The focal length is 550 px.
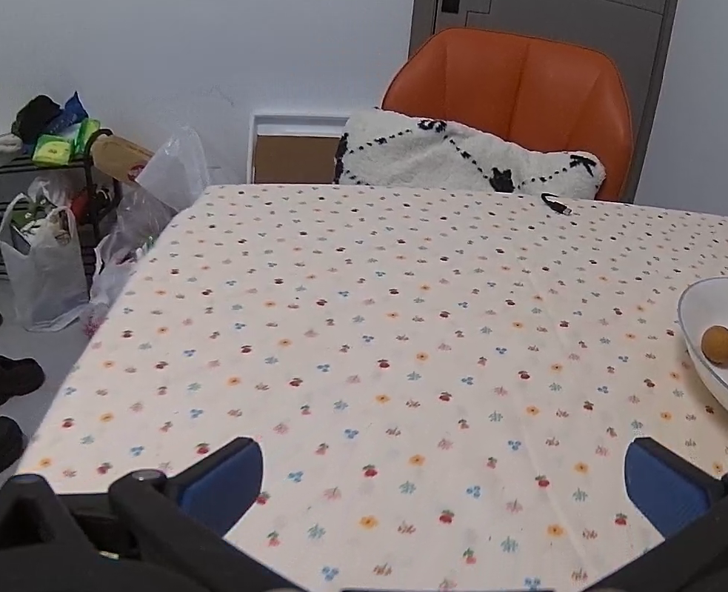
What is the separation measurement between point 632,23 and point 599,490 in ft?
5.982

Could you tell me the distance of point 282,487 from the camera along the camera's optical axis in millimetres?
261

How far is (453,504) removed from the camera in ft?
0.831

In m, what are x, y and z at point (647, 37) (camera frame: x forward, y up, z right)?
(1.568, 0.910, 0.941)

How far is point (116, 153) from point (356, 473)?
1.655m

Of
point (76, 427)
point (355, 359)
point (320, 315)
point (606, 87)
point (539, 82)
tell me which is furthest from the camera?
point (539, 82)

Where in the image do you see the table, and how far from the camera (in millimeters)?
(378, 336), 371 millimeters

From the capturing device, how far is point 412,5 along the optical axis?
157.0 cm

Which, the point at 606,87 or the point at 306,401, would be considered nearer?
the point at 306,401

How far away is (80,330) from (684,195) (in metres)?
1.979

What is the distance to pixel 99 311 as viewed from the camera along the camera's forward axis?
151.4 cm

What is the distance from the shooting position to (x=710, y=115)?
136.8 cm

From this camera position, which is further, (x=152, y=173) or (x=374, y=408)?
(x=152, y=173)

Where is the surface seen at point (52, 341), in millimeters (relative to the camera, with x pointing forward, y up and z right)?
(1549, -132, -999)

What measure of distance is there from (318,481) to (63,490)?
13.9 centimetres

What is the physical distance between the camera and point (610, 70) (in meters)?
0.904

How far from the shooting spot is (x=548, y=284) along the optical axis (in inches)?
17.27

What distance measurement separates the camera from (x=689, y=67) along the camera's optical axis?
145.6 centimetres
